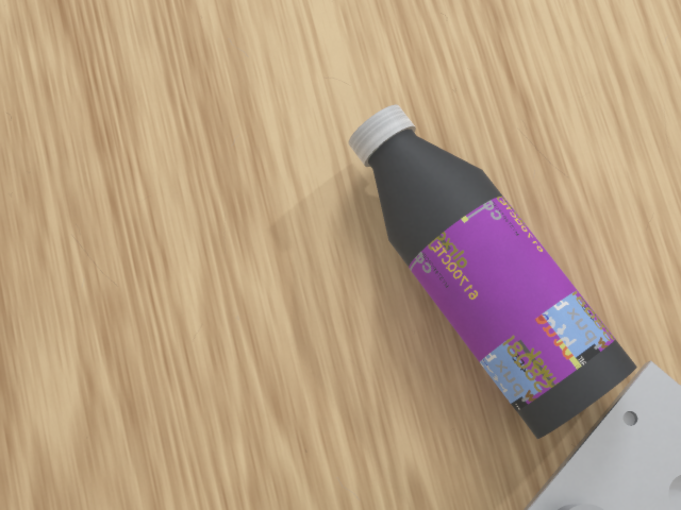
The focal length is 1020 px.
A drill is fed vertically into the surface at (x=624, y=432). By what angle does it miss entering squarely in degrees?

0°

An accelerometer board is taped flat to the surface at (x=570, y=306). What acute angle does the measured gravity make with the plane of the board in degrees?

57°

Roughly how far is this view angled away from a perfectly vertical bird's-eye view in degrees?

14°

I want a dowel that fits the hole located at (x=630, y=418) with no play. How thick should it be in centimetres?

0.7 centimetres

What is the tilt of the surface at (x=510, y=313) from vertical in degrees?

69°

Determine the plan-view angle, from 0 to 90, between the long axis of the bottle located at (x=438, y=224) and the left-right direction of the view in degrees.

54°

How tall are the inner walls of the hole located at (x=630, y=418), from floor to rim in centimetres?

0.4 centimetres

